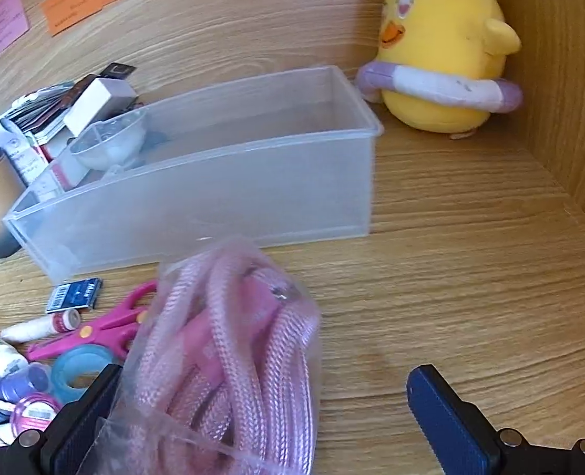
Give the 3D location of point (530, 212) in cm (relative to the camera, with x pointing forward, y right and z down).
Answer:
(19.5, 17.8, -2.5)

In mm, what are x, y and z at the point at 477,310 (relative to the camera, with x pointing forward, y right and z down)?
(149, 99, 35)

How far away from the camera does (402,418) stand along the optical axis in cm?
11.6

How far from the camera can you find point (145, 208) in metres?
0.18

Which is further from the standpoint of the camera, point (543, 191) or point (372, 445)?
point (543, 191)

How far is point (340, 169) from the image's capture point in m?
0.17

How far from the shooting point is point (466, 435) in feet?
0.20

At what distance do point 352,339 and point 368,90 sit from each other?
23.7 centimetres

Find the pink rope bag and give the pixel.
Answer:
(222,391)

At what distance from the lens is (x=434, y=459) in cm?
9.9

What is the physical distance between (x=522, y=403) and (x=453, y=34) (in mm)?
256

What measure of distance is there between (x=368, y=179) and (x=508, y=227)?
0.11m

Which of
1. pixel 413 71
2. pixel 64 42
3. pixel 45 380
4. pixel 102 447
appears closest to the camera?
pixel 102 447

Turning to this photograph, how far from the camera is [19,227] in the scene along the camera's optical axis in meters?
0.17

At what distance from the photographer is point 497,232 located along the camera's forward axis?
18.6 centimetres

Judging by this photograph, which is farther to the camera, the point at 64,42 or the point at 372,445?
the point at 64,42

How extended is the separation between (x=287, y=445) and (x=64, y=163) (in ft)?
0.96

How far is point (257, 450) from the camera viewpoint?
83 millimetres
